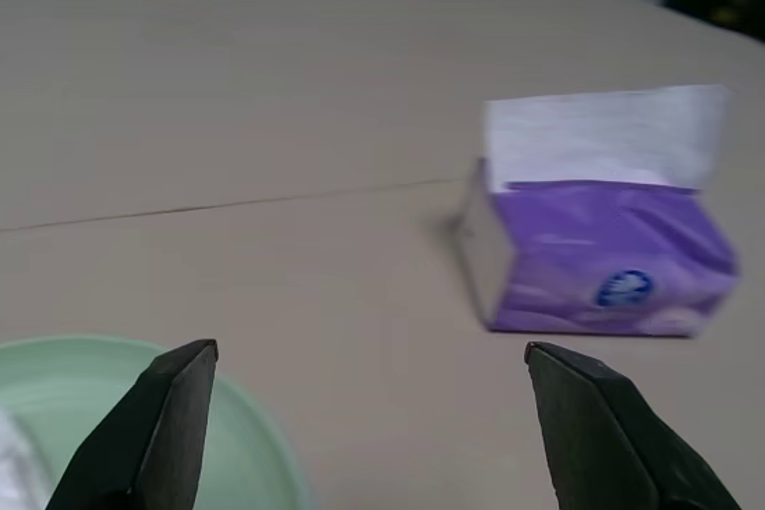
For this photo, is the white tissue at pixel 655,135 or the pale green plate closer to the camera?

the pale green plate

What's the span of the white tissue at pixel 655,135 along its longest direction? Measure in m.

0.116m

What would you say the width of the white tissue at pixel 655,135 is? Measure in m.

0.044m

